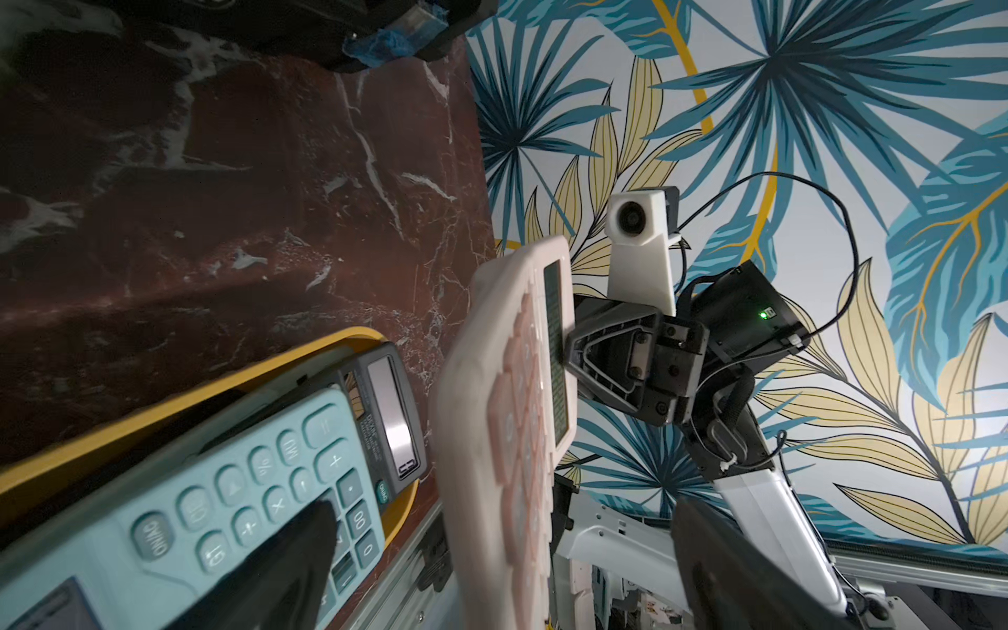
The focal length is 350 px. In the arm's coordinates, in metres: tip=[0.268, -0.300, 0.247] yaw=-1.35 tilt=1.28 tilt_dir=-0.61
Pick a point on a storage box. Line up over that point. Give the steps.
Storage box: at (164, 406)
Where the gripper would land: (181, 474)
Error right in the picture ≈ -0.002 m
Error up in the picture ≈ 0.026 m
Picture right, in the arm's axes = (cos(yaw), sin(yaw)) = (cos(-1.35), sin(-1.35)) = (0.219, -0.976)
Picture up, in the arm's axes = (-sin(yaw), cos(yaw)) = (0.976, 0.219)
Move = error right × picture right + error up × picture up = -0.002 × (0.219, -0.976) + 0.026 × (0.976, 0.219) = (0.025, 0.008) m
New position = tip + move = (0.268, -0.300) + (0.025, 0.008) = (0.293, -0.292) m
Length of the move = √(0.025² + 0.008²) = 0.026 m
Already lined up (within 0.02 m)? 0.026 ≥ 0.02, so no
